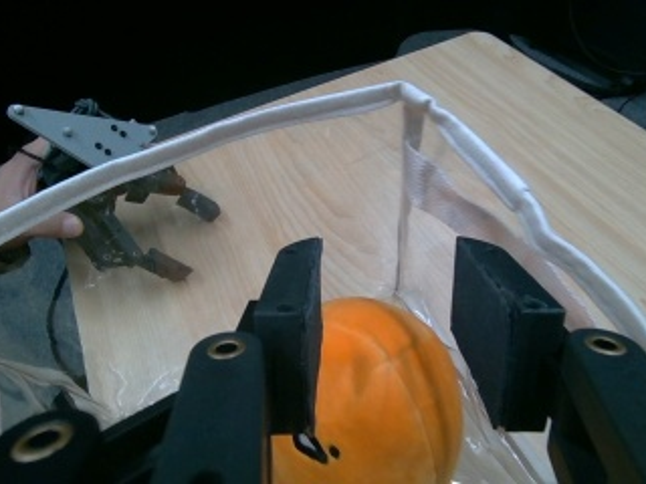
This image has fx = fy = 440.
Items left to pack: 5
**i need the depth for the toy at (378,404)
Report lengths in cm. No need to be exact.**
roughly 18 cm

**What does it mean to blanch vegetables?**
Boil them briefly, then cool them in ice water.

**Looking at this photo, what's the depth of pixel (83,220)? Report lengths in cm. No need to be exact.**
roughly 35 cm

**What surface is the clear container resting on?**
It is resting on a light wooden tabletop.

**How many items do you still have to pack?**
5 items

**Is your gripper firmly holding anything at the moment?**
No, my jaws are open around a round orange object but don't appear to be gripping it.

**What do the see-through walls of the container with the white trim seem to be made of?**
They seem to be made of clear, flexible plastic.

